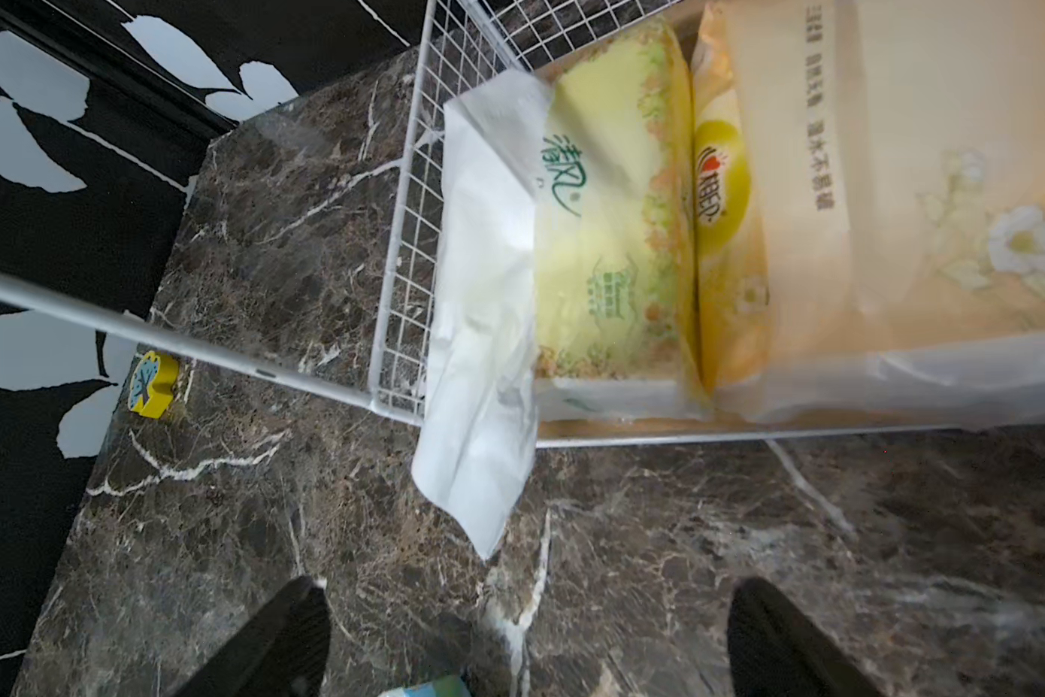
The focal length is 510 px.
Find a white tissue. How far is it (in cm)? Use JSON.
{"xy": [480, 419], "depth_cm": 15.3}
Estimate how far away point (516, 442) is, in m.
0.147
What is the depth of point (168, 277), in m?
0.503
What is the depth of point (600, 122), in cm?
16.8
